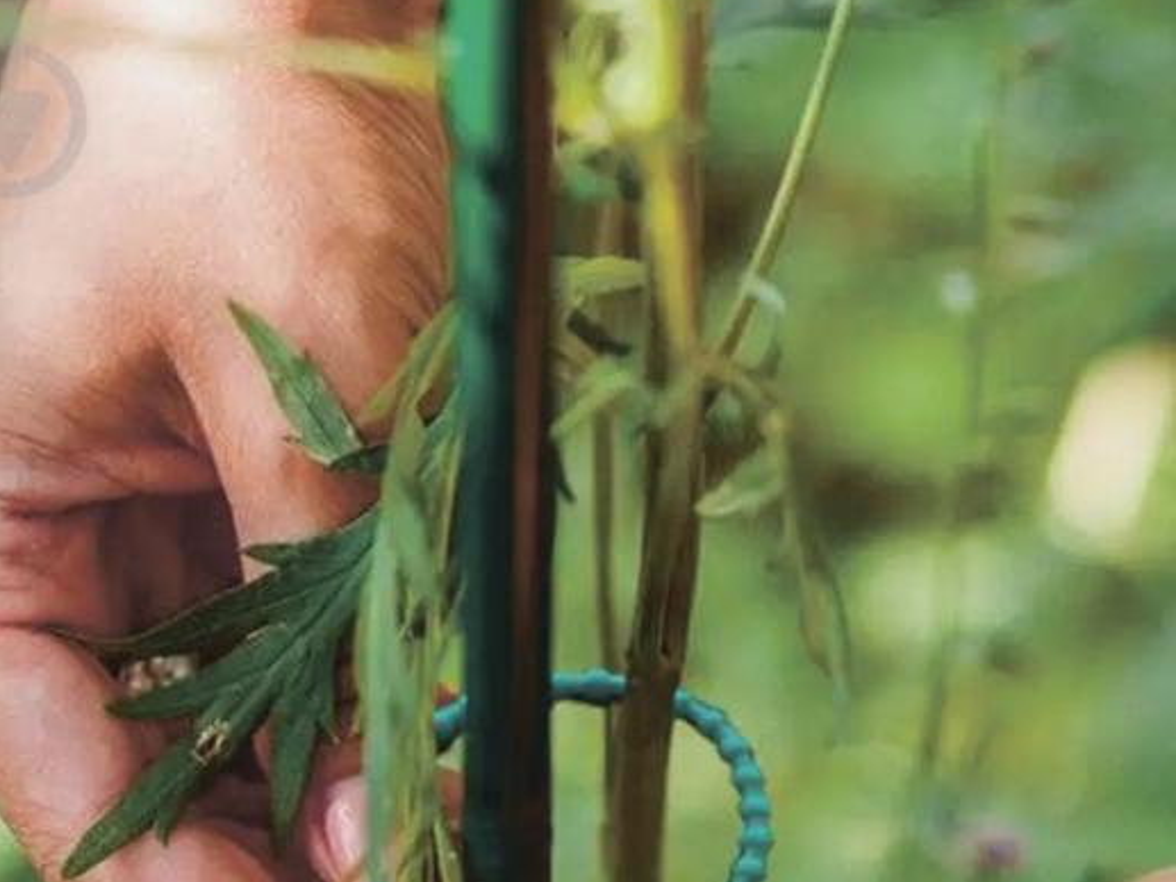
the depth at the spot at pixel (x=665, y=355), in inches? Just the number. 18.8
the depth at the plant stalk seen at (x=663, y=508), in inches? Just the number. 19.3
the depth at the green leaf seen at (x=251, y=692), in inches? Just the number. 19.7
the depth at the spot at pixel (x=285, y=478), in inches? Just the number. 20.2
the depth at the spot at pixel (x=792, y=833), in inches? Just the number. 26.2
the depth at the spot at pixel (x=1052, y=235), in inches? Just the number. 24.7
